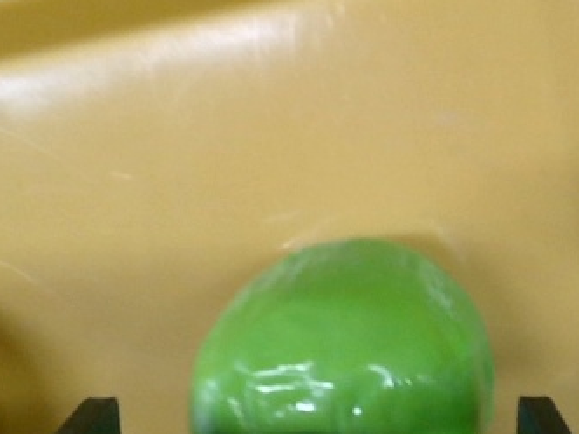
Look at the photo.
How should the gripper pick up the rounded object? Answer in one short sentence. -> Close on it gently from both sides, since its shiny, curved surface could slip.
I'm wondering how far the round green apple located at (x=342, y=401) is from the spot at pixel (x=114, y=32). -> About 132 mm
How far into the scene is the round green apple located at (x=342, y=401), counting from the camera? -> About 141 mm
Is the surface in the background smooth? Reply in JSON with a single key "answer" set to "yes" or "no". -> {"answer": "yes"}
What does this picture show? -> A shiny, rounded green object that looks like a fruit sits against a smooth yellow surface, with dark tips showing at the bottom left and right edges.
